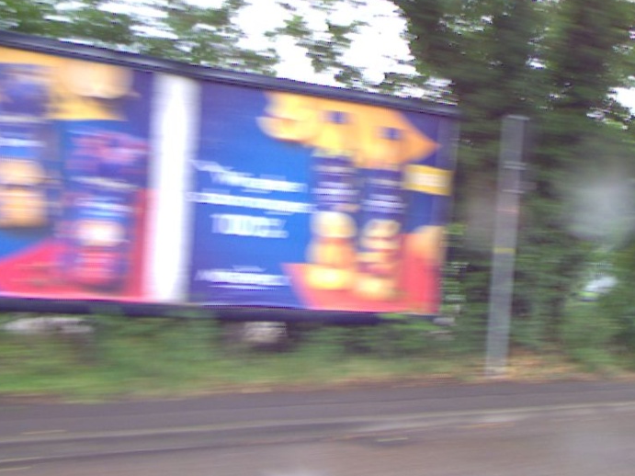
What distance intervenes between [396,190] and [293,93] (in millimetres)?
1865

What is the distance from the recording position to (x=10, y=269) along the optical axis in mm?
9727

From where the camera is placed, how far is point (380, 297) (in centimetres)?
1183

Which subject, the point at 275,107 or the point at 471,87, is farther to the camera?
the point at 471,87

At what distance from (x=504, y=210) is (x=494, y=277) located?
871 mm

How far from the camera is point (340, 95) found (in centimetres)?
1144

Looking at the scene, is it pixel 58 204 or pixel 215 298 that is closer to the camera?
pixel 58 204

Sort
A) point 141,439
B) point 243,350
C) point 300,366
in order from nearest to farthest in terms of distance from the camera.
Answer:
point 141,439 → point 300,366 → point 243,350

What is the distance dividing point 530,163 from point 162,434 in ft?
21.3

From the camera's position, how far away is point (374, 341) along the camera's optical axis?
11.6 m

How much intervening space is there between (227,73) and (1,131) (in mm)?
2663

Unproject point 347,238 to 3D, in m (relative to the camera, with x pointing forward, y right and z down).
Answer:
(11.56, 0.38, 0.01)

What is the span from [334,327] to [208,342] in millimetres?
1723

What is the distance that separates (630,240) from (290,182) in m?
6.49

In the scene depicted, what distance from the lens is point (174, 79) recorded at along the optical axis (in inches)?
415

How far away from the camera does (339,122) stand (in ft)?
37.6

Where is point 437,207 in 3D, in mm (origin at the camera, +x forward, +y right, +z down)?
(12170, 1615, -392)

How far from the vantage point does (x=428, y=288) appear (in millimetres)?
12178

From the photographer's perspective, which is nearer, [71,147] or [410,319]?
[71,147]

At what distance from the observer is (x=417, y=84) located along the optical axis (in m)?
12.0

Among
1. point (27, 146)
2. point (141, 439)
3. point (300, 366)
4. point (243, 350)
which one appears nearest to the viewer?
point (141, 439)

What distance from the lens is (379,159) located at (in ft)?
38.4

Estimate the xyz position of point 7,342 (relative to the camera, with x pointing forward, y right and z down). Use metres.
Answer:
(9.76, -3.36, 1.08)
